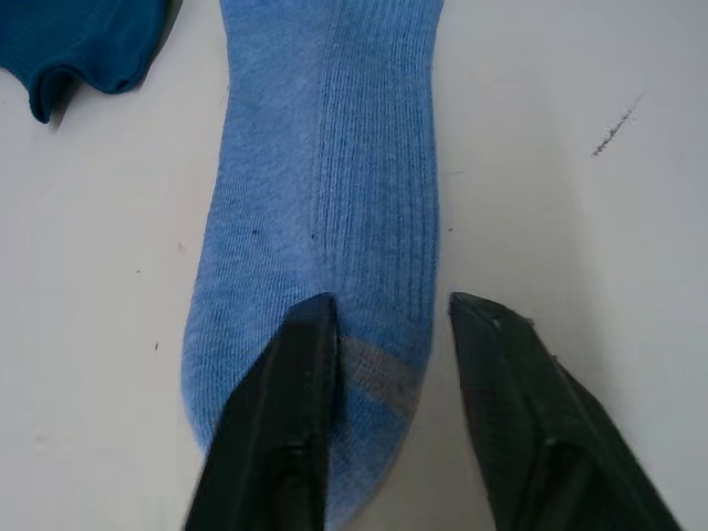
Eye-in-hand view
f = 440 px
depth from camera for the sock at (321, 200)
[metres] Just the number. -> 0.108
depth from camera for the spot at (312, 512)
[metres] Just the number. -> 0.061
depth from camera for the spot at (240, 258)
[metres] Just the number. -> 0.117
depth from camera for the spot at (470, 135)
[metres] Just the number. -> 0.118
